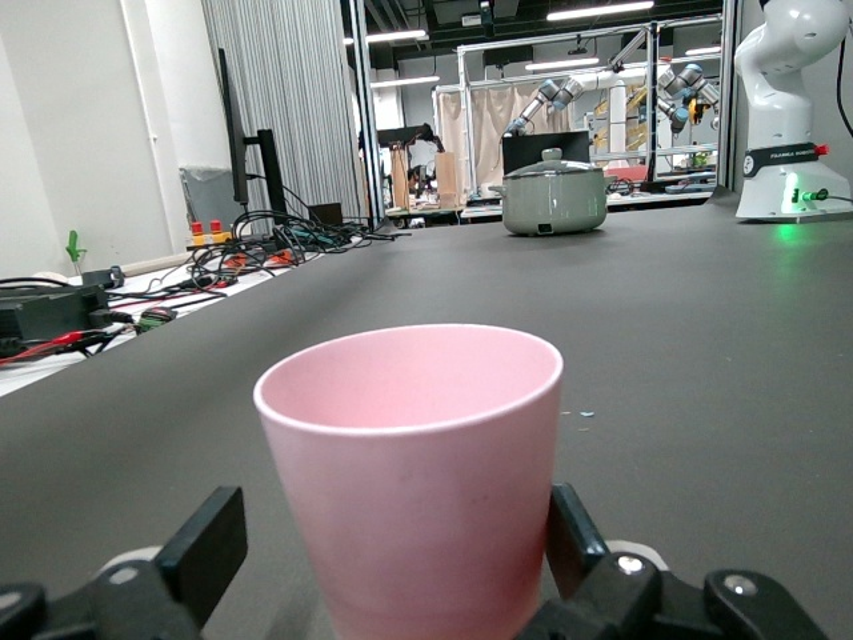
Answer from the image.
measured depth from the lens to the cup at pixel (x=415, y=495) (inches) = 4.0
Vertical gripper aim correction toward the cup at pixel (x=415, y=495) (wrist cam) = up
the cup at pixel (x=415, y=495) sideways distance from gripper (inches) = right 0.3
